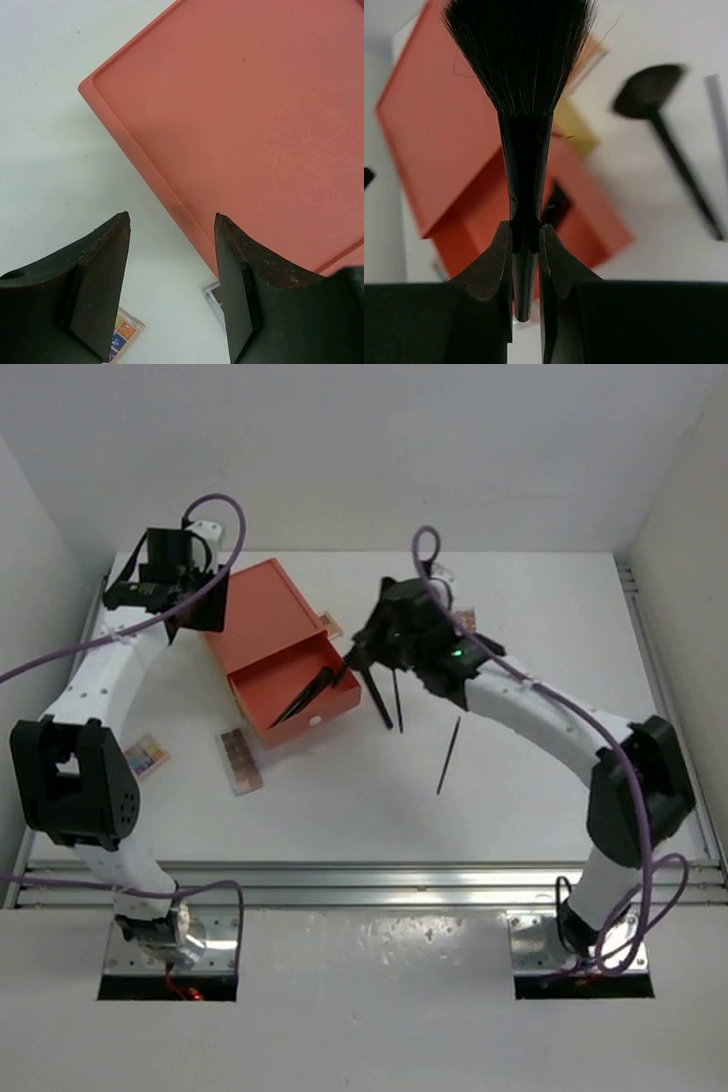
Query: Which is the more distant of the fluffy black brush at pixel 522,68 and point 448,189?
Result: I think point 448,189.
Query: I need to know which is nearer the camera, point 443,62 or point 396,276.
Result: It's point 443,62.
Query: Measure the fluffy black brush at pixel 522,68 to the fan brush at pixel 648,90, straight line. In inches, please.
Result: I get 11 in.
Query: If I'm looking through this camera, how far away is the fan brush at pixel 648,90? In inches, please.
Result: About 12 in.
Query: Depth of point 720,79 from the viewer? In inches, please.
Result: Maybe 11 in.
